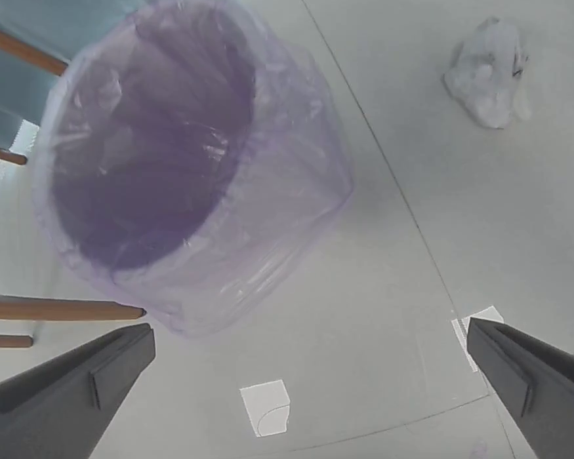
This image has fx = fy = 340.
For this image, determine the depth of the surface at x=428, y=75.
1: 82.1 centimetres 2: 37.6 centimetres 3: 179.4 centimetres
2: 37.6 centimetres
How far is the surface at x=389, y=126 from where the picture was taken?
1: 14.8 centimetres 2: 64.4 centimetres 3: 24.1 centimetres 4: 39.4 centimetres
4: 39.4 centimetres
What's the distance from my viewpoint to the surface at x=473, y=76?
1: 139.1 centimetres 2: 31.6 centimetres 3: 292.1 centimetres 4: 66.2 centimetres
2: 31.6 centimetres
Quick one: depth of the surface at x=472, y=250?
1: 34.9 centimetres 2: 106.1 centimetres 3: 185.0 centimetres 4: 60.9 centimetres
1: 34.9 centimetres
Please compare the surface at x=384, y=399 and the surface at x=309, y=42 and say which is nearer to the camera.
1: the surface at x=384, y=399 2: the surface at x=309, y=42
1: the surface at x=384, y=399
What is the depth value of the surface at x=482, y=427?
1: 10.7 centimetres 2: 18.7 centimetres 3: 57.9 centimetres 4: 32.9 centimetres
4: 32.9 centimetres
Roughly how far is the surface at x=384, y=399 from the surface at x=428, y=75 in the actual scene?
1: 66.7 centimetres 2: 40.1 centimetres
2: 40.1 centimetres
